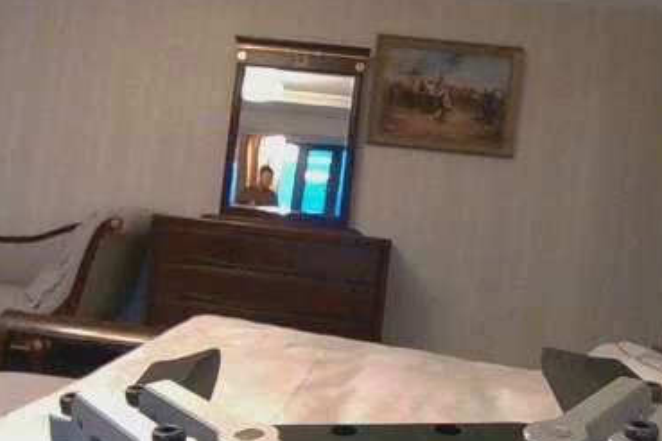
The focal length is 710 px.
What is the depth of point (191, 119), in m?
3.880
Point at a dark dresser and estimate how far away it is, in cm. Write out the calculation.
Position in the image: (314, 280)
Opposite edges: (150, 268), (384, 284)
Span in the image = sqrt((384 - 150)^2 + (284 - 268)^2) = 235 px
Physical span: about 111.2 cm
Distance = focal length * physical span / span in the image = 710 * 111.2 / 235 = 336.0 cm
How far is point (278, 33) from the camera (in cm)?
388.5
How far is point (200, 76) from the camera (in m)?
3.888
